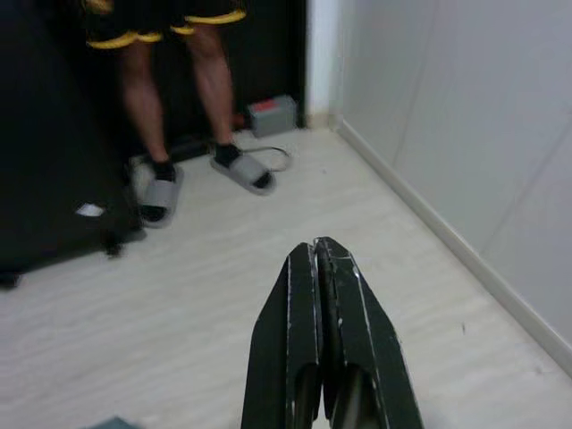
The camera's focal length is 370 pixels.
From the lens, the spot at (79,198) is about 889 mm away.
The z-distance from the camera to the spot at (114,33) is 812 mm.
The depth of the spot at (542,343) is 839 mm.
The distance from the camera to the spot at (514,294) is 871 mm.
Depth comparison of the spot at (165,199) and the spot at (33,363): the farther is the spot at (165,199).
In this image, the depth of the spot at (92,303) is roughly 958 mm.
